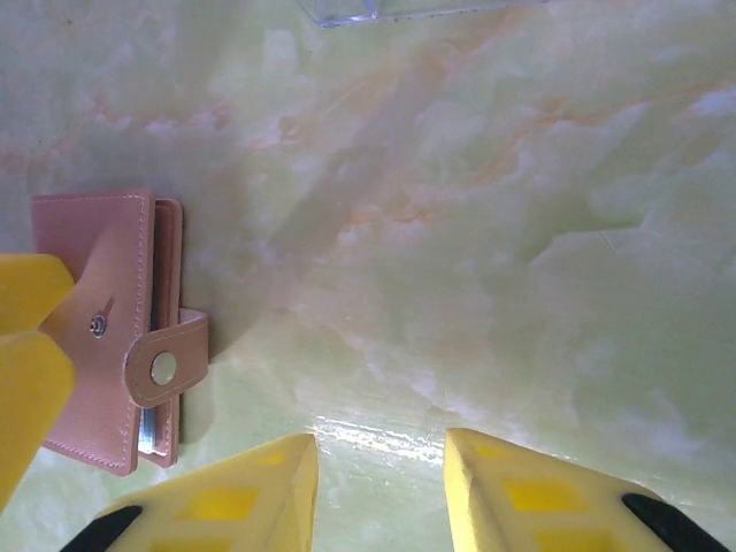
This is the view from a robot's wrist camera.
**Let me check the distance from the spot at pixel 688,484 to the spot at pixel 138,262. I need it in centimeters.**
17.4 cm

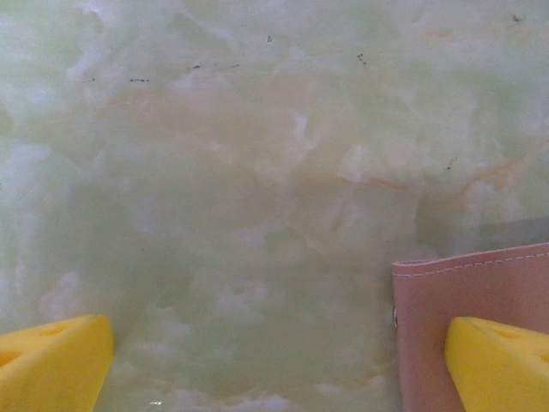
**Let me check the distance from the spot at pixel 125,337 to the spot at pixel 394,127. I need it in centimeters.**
10.1 cm

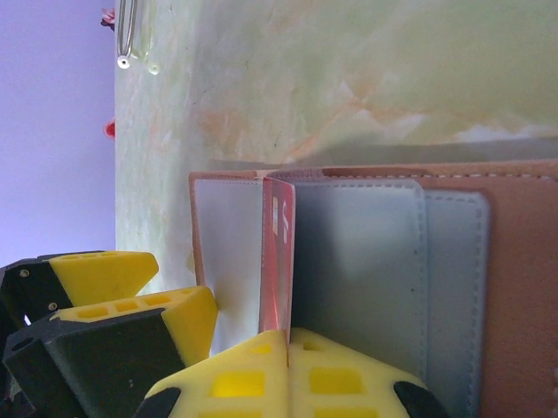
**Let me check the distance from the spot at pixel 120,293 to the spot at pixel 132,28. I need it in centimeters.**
25.2 cm

